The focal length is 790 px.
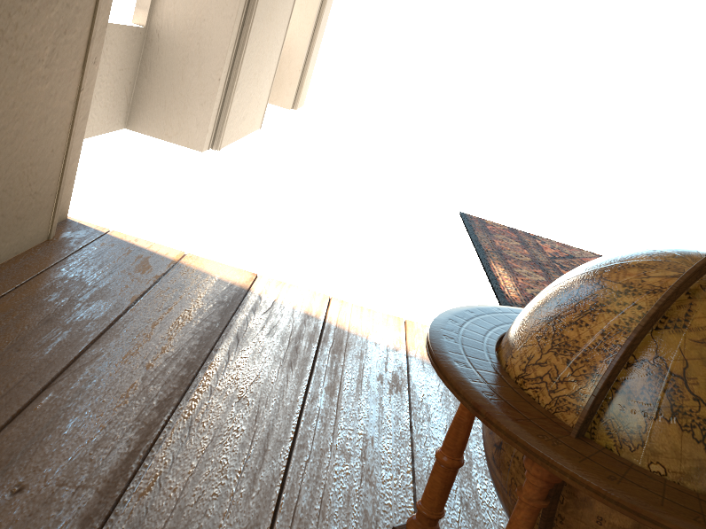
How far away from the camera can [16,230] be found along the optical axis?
4.21m

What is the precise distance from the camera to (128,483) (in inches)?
105

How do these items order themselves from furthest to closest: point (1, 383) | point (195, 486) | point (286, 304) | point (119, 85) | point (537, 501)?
1. point (119, 85)
2. point (286, 304)
3. point (1, 383)
4. point (195, 486)
5. point (537, 501)

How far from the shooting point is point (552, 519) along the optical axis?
1.69 metres

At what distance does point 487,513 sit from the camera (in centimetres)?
319

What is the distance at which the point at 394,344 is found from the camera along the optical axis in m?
4.77

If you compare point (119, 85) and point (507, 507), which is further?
point (119, 85)

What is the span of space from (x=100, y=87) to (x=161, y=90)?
1109 mm

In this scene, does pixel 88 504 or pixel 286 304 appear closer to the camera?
pixel 88 504

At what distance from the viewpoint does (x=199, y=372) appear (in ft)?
11.9

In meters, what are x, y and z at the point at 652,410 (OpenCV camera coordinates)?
(0.60, 0.29, 1.57)

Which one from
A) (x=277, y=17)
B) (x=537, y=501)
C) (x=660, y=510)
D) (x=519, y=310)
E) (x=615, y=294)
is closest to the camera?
(x=660, y=510)

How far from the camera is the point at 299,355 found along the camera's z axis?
4157 mm

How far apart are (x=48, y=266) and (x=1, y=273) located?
311 mm

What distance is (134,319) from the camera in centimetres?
397

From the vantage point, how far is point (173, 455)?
115 inches

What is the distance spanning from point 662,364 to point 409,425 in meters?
2.25

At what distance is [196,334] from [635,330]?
279 centimetres

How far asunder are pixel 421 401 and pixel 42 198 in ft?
7.85

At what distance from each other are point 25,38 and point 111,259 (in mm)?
1467

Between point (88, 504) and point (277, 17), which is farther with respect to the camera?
point (277, 17)

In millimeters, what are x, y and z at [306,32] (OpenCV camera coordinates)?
(-953, -4751, 16098)

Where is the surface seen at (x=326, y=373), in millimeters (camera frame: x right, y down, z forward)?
(-135, 562, 4049)
